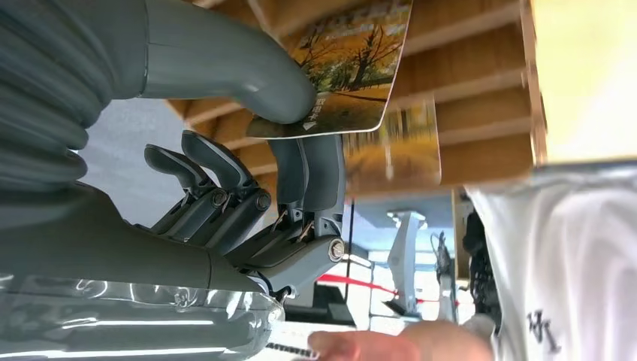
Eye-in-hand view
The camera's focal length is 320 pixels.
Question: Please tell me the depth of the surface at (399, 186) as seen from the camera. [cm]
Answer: 17.7 cm.

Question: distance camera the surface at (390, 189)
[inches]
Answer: 7.1 in.

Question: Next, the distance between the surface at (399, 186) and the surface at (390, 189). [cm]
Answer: 0.5 cm.

